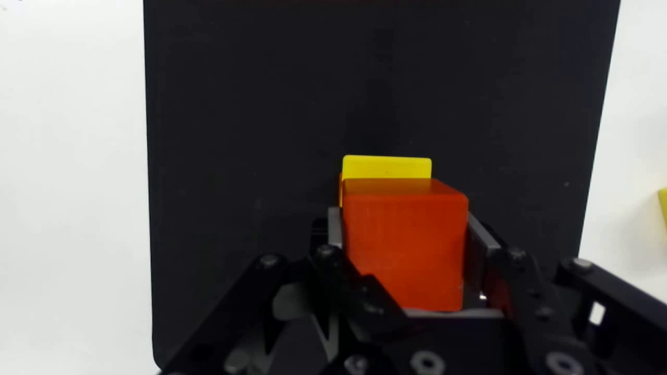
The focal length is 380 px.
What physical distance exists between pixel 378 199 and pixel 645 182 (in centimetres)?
28.6

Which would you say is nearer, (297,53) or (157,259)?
(297,53)

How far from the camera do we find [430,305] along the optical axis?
16.1cm

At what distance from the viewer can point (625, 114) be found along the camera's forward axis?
0.31 m

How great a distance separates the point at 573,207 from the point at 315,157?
0.22 metres

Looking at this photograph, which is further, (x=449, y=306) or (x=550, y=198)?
(x=550, y=198)

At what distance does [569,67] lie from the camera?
0.991ft

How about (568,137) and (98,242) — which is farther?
(98,242)

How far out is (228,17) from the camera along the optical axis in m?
0.31

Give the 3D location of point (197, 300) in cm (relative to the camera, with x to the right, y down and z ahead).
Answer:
(-12.4, 10.1, 34.5)

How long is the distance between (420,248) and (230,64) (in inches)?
9.17

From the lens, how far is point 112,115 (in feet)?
1.06

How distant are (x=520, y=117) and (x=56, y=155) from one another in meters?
0.39

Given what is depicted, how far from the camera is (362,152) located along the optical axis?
31.8cm

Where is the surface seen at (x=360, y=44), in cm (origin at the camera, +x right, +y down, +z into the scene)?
(2.0, -11.6, 30.5)

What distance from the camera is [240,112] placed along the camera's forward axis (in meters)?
0.32

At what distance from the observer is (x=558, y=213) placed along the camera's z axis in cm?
31.9

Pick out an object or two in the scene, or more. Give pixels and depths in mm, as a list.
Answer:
- red cube (406, 250): 158 mm
- black mat (250, 120): 318 mm
